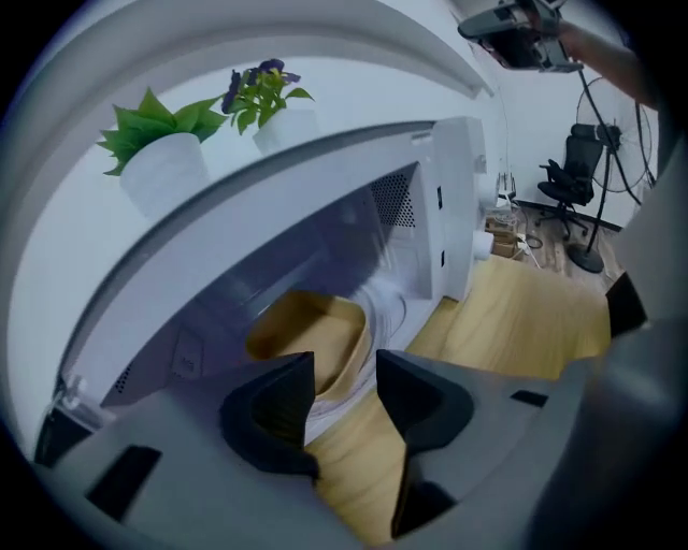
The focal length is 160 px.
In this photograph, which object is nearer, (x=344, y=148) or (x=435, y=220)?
(x=344, y=148)

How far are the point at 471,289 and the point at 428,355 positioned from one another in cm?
14.7

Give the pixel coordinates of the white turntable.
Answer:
(383,312)

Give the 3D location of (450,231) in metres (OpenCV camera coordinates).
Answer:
(0.130, -0.053, 0.174)

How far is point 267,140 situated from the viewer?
0.15m

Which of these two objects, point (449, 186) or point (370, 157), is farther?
point (449, 186)

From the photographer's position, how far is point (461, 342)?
0.20 metres

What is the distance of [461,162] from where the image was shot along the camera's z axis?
0.385 feet

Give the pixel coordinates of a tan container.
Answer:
(306, 334)

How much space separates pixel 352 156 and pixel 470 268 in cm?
20.6

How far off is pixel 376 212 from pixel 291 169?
144mm

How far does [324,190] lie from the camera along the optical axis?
3.04 inches

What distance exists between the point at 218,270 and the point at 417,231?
173mm

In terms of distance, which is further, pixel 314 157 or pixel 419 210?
pixel 419 210

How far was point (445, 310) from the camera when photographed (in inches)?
9.55

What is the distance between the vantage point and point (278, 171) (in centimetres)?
6.2

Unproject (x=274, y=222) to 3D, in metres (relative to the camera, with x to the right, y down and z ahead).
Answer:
(-0.032, -0.024, 0.069)

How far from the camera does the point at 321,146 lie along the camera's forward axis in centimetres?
6.8

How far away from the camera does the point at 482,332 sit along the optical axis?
192mm
